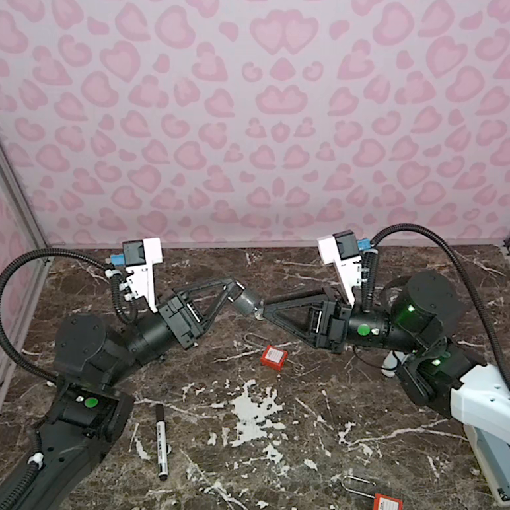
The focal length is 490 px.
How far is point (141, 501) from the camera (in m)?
0.85
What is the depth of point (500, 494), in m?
0.84
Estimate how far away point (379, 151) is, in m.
1.08
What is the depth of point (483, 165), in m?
1.10
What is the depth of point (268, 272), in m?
1.18
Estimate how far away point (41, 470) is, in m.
0.50
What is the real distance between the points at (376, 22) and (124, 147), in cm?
55.4
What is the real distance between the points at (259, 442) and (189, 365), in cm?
21.9
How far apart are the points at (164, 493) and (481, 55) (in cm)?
98.0
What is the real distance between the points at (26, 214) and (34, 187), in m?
0.07
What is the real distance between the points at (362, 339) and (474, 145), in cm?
66.9
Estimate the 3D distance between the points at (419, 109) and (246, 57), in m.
0.36
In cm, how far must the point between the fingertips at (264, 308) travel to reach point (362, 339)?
12.9
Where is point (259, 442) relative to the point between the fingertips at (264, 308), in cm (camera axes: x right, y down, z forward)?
-0.2, 25.8, 26.8
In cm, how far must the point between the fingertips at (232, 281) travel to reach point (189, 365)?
42.2
